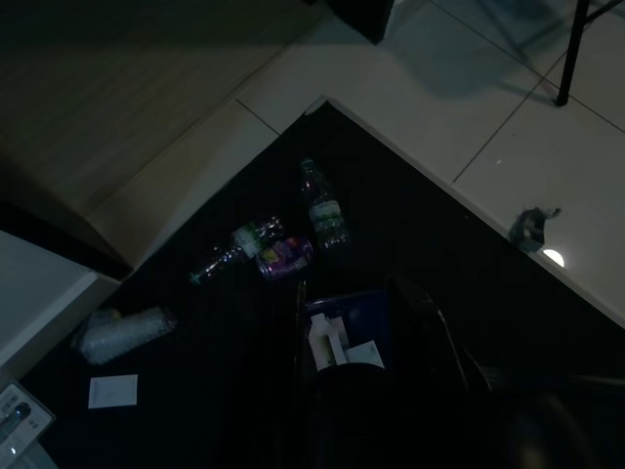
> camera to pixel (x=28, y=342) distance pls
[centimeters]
65.1 centimeters.
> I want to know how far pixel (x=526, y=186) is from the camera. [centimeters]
85.2 centimeters.
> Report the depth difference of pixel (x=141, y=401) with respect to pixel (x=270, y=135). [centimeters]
-17.9 centimeters.
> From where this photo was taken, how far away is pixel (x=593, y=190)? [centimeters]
85.4 centimeters.
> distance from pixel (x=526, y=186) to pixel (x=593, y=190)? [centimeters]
14.6 centimeters.
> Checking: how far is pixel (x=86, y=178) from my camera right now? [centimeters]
83.9 centimeters.
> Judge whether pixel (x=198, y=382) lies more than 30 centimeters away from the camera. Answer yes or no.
Yes.
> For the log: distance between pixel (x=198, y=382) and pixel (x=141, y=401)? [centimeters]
10.2 centimeters.
